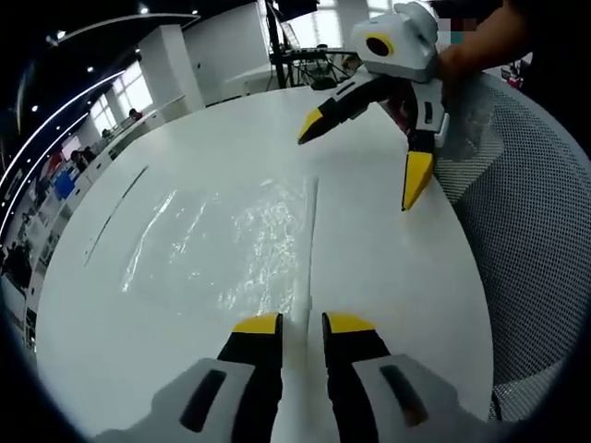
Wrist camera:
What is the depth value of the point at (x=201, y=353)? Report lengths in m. The camera is 0.116 meters from the point at (x=201, y=353).
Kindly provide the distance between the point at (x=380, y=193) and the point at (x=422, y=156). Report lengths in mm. Estimated: 70 millimeters.
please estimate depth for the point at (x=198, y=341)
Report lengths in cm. It's about 12.3 centimeters away.
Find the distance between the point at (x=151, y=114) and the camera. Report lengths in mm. 2000 millimeters.
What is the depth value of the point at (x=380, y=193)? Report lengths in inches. Approximately 7.9 inches.
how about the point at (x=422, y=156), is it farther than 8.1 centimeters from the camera Yes.
